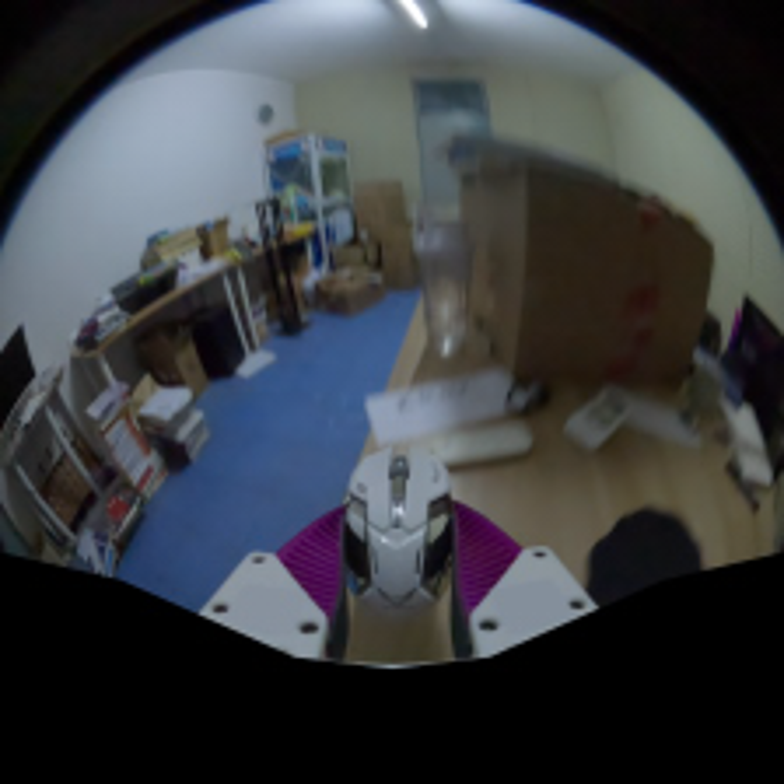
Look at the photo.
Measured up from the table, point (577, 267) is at 19 cm.
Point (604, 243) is 23 cm above the table.
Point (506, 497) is 0 cm above the table.
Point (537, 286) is 16 cm above the table.
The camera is 27 cm above the table.
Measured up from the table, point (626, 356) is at 6 cm.
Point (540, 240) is 22 cm above the table.
